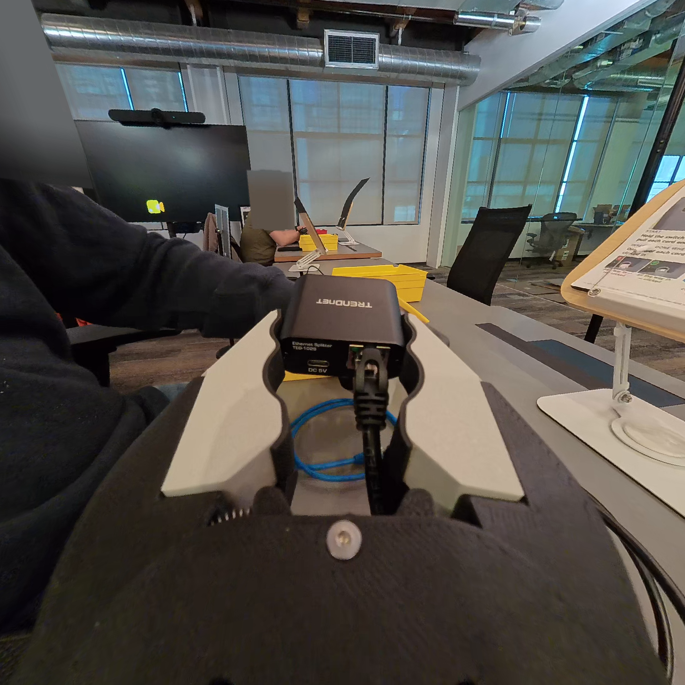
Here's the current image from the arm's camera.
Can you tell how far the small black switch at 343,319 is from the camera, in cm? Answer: Around 12.2cm
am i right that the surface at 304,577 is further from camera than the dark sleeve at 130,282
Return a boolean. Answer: False
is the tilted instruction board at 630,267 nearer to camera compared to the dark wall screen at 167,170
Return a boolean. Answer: True
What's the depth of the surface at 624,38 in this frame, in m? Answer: Around 3.248m
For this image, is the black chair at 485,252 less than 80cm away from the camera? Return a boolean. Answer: False
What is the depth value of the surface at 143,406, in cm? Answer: Around 41.8cm
